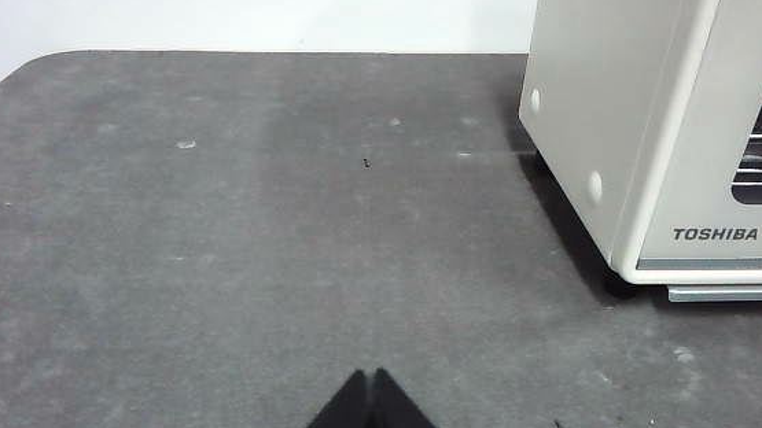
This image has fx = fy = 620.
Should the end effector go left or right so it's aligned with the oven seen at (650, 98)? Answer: Right.
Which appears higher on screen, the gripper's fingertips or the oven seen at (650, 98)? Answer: The oven seen at (650, 98).
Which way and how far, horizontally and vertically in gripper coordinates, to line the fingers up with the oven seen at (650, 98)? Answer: 12.0 cm right, then 3.2 cm up.
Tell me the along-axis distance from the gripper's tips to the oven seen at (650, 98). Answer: 17.2 cm.
